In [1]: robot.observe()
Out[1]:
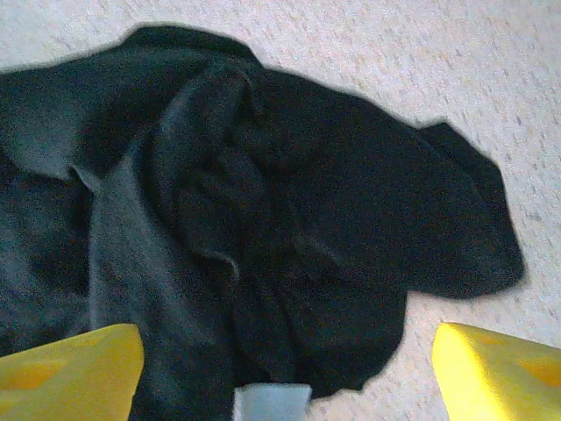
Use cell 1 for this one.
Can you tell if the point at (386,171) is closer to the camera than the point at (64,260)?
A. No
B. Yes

A

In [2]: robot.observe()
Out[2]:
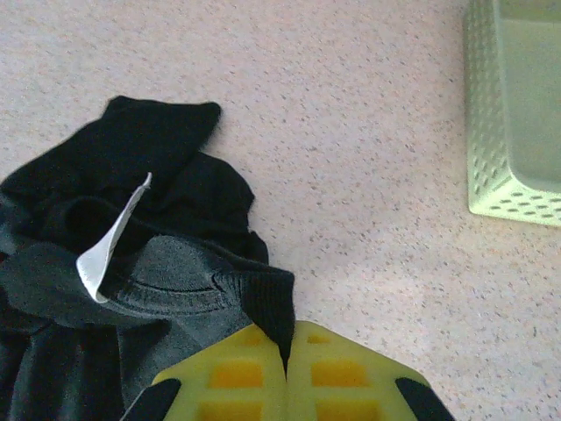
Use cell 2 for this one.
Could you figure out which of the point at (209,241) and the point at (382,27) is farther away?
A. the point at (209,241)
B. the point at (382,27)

B

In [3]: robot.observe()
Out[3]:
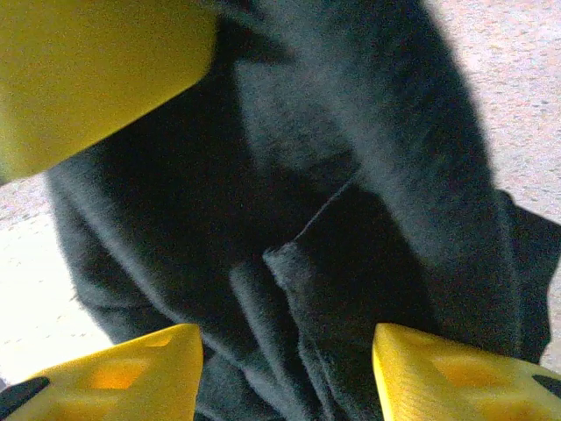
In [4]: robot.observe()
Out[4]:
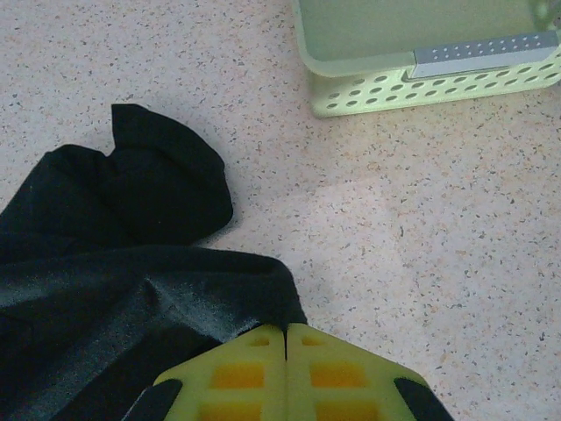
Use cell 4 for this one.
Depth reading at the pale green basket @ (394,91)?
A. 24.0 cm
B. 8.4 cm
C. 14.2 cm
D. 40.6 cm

A

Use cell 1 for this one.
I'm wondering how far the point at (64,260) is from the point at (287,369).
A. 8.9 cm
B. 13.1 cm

B

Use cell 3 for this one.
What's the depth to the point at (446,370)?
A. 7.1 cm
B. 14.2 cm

A

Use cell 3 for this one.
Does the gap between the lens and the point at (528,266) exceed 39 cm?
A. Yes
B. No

B

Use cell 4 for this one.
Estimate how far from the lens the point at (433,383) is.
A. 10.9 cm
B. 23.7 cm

B

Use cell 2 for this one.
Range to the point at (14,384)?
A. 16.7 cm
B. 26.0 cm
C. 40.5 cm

B

